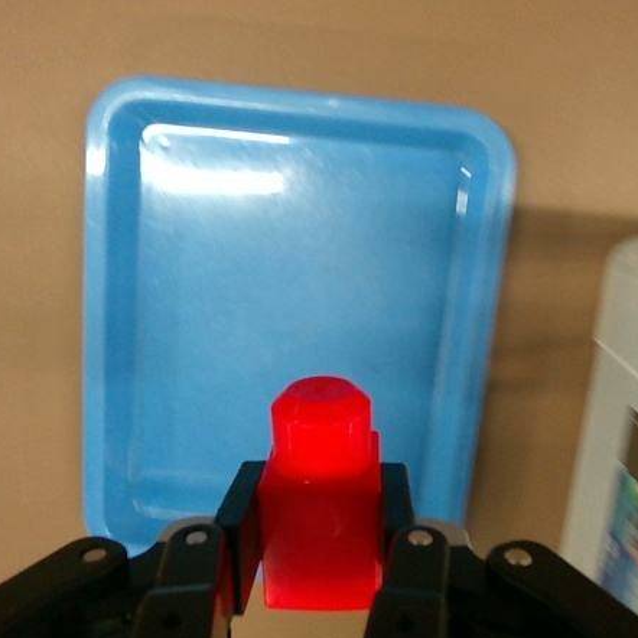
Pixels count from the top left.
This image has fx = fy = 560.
Relative to the red block at <321, 478>, how far left/right, up/down and forward/back is the blue tray at <280, 237>, using the camera's directions? Use centimeters.
left by 4.2 cm / up by 8.9 cm / forward by 23.8 cm

Is the red block at <321, 478> under 1 cm across? Yes or no?
no

